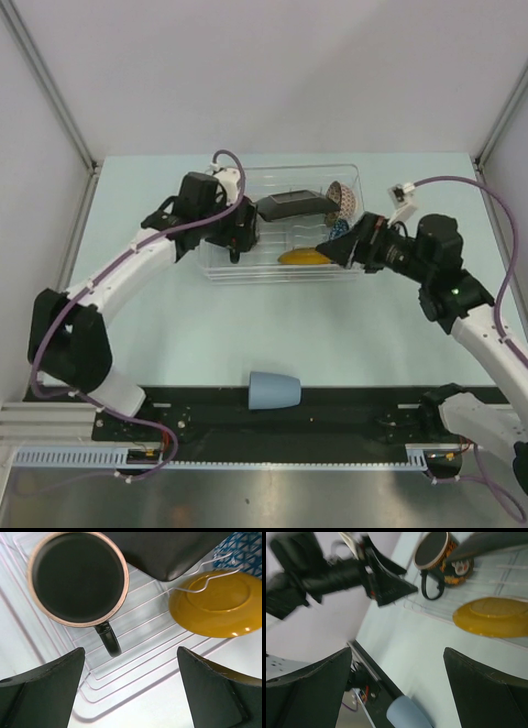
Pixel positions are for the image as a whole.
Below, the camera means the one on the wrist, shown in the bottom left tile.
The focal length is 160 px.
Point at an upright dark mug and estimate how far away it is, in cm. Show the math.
Position in the image: (77, 577)
Edges: (27, 585), (125, 596)
Apparent size = √((125 − 27)² + (596 − 585)²) = 99 px
Physical size ≈ 10.2 cm
Depth = focal length × physical size / apparent size = 160 × 10.2 / 99 = 16.5 cm
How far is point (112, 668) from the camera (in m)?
0.302
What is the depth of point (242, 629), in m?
0.207
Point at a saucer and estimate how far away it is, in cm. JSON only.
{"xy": [217, 603], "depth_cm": 23.0}
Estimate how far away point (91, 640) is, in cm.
29.5
